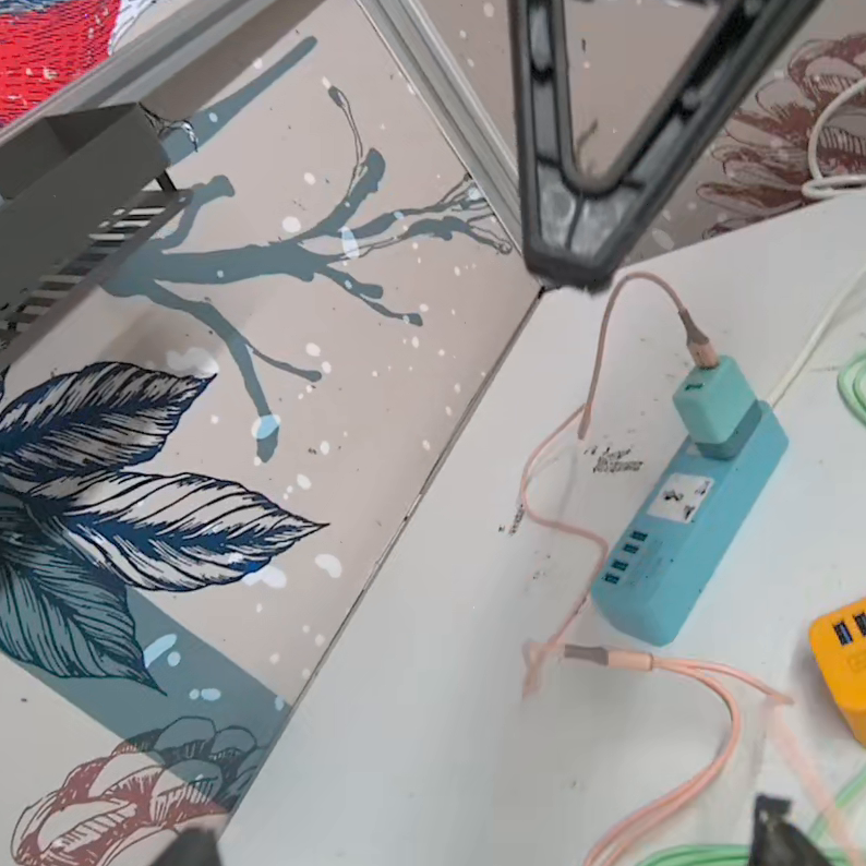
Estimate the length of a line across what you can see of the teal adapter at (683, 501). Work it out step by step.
Actual size ≈ 15.6 cm
Endpoints: (612, 624), (749, 388)
Apparent size = √((749 - 612)² + (624 - 388)²) = 273 px
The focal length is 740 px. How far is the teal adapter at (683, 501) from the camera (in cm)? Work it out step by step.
Distance from the camera = focal length × actual size / apparent size = 740 × 15.6 / 273 = 42.3 cm
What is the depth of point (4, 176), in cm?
48.9
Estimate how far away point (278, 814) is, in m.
0.519
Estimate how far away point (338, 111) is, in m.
0.755
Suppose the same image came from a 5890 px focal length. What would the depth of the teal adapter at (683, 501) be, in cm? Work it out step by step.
Distance from the camera = focal length × actual size / apparent size = 5890 × 15.6 / 273 = 336.6 cm
